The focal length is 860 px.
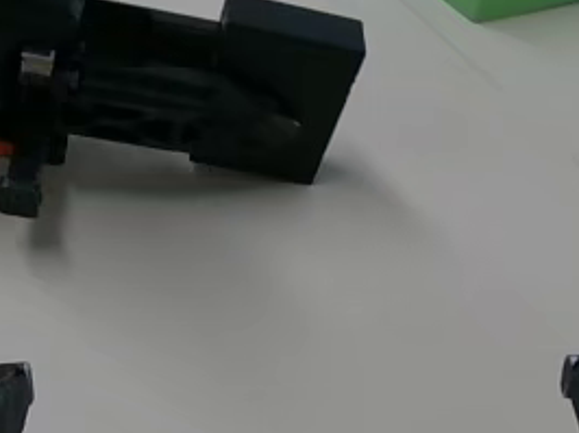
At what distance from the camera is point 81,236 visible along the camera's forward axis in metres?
0.262

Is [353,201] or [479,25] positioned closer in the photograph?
[353,201]

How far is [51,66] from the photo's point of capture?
0.239 m

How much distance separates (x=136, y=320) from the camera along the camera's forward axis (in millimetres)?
240

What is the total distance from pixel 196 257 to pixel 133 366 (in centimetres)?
4.6

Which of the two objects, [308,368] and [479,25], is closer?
[308,368]

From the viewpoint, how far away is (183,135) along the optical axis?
0.908 feet

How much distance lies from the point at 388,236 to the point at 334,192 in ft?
0.084

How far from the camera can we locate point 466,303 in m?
0.266

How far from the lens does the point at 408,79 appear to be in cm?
36.0

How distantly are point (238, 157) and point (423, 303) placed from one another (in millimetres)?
77

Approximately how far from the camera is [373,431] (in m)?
0.224

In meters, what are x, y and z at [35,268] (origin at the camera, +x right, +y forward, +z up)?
(-0.075, 0.250, -0.015)

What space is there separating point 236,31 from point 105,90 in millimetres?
42

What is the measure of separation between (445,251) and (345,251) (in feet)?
0.110

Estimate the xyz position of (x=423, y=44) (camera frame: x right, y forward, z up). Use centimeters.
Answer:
(5.6, 38.4, 7.3)

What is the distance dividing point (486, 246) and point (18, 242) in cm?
14.9

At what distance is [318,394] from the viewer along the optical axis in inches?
9.07

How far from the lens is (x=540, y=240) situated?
0.295 meters

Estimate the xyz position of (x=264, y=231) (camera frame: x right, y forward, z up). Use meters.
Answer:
(-0.008, 0.276, -0.005)

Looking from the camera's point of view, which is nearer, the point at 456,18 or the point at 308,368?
the point at 308,368
